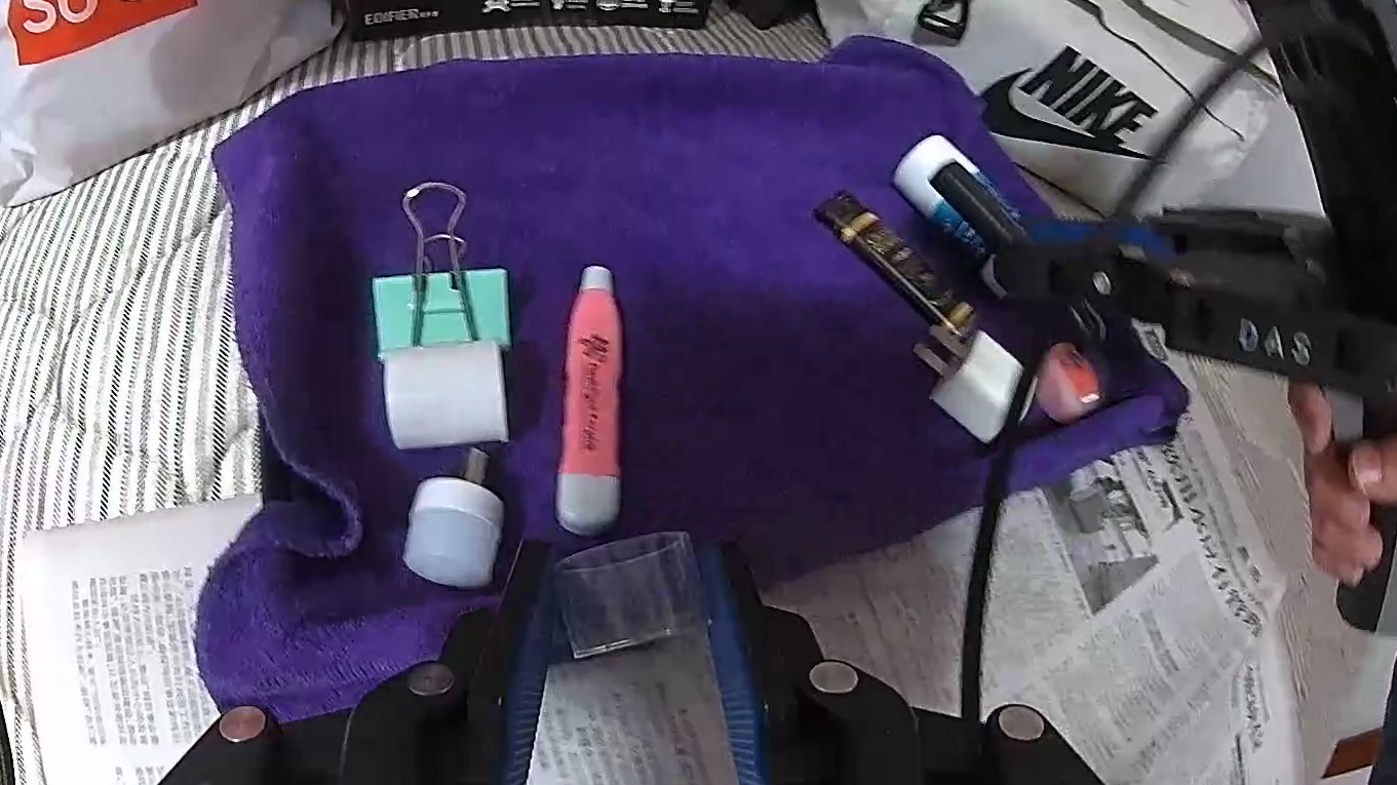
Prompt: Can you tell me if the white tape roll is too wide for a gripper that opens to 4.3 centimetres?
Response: no

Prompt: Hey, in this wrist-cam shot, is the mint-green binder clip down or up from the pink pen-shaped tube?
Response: up

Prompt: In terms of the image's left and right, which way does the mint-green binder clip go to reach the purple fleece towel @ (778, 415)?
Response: right

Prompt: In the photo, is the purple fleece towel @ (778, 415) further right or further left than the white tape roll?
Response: right

